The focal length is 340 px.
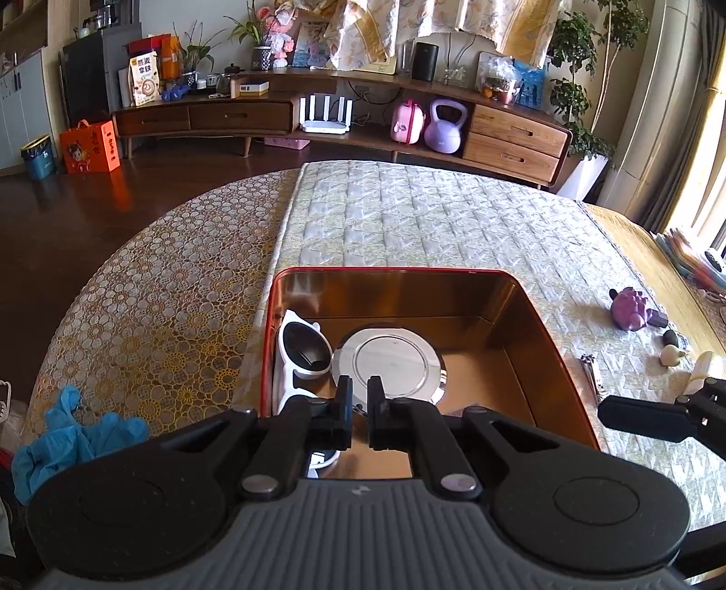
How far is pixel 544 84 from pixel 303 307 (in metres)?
1.921

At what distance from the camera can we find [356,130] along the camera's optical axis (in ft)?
5.230

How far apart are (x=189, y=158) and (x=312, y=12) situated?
102.8 cm

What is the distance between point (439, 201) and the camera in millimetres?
444

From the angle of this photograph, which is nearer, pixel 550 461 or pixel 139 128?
pixel 550 461

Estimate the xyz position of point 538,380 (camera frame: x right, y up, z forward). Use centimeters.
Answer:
(12.7, -5.5, 21.3)

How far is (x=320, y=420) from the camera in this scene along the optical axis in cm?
9.5

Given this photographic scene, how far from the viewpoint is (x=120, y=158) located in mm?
1587

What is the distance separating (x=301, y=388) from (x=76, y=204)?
1901mm

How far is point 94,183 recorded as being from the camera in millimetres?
1426

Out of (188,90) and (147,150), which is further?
(147,150)

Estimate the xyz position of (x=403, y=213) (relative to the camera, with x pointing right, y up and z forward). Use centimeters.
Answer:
(5.5, 11.1, 41.0)

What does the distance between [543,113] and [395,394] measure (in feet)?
6.145

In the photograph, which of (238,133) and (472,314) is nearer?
(472,314)

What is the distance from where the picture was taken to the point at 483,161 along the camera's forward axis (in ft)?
4.806

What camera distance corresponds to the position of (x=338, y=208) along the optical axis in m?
0.396

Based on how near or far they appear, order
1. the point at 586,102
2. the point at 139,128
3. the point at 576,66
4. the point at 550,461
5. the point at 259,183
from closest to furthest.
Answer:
1. the point at 550,461
2. the point at 259,183
3. the point at 576,66
4. the point at 586,102
5. the point at 139,128

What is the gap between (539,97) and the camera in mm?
1418

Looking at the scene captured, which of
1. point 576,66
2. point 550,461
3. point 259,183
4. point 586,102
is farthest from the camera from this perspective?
point 586,102

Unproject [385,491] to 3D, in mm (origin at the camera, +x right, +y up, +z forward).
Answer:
(5, -36, 58)

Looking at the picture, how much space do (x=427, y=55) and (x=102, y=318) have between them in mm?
1756

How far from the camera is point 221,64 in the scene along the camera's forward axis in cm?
148.0

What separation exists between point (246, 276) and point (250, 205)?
136 millimetres
